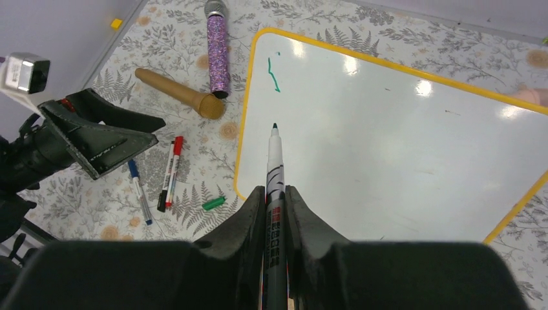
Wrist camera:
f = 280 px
> When you look at this picture and think about how far things are from the camera, which would you say is nearer, the surface at (278,166) or the surface at (379,52)? Return JSON.
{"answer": "surface at (278,166)"}
> Roughly how far is the surface at (278,166) from the surface at (379,52) in the actual scene (cm)? Return JSON.
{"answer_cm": 49.8}
> depth from camera for the surface at (380,126)
Measure in cm. Return JSON.
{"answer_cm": 32.4}
> What's the camera depth reading for the surface at (297,245) (cm)? Return JSON.
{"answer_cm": 7.6}
> Need the farther of the surface at (108,263) and the surface at (428,217) from the camera. Return JSON.
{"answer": "surface at (428,217)"}
